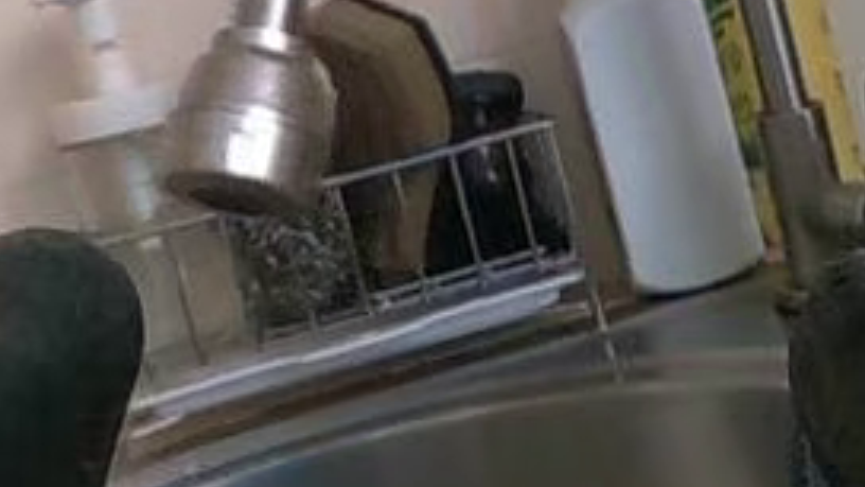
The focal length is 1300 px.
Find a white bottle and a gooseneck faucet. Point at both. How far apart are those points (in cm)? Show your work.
White bottle: pixel (631, 17), depth ≈ 51.0 cm
Gooseneck faucet: pixel (249, 128), depth ≈ 30.7 cm
Gap across the image ≈ 13.7 cm
Depth gap = 51.0 - 30.7 = 20.3 cm
Straight-line distance = sqrt(gap across the image^2 + depth gap^2) = sqrt(13.7^2 + 20.3^2) = 24.5 cm
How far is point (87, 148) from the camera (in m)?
0.507
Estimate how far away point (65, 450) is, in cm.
8.4
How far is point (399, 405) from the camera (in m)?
0.487
